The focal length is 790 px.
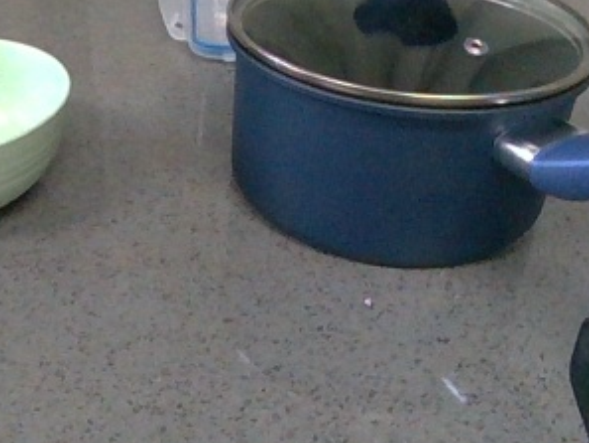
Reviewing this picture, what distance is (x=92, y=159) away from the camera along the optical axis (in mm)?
423

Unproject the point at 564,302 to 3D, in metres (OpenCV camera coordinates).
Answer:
(0.113, 0.034, 0.362)

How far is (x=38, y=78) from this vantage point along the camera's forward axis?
1.297 ft

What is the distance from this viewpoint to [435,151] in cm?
32.8

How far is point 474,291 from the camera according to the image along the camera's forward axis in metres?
0.361

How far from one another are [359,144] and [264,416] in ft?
0.377

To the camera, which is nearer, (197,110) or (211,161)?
(211,161)

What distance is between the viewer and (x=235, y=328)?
326 mm

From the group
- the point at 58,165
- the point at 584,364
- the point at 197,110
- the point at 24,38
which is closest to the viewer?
the point at 584,364

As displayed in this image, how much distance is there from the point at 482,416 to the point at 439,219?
0.279 feet

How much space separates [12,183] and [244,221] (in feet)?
0.370

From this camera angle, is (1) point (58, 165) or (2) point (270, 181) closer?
(2) point (270, 181)

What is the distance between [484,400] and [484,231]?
83mm

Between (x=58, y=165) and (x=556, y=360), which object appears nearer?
(x=556, y=360)

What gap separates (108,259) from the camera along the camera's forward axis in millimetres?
353

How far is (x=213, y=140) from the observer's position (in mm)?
450

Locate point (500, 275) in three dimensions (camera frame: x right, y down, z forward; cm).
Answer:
(9.0, 2.3, 37.2)

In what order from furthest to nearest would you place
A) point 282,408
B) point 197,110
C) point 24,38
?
point 24,38
point 197,110
point 282,408

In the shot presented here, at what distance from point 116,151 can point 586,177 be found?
0.241 meters

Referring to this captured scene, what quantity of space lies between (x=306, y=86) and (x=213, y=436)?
0.463 feet

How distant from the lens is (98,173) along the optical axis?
16.22 inches

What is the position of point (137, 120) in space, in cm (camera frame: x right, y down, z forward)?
(-9.4, -6.1, 46.4)

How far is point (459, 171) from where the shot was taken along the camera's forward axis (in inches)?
13.18
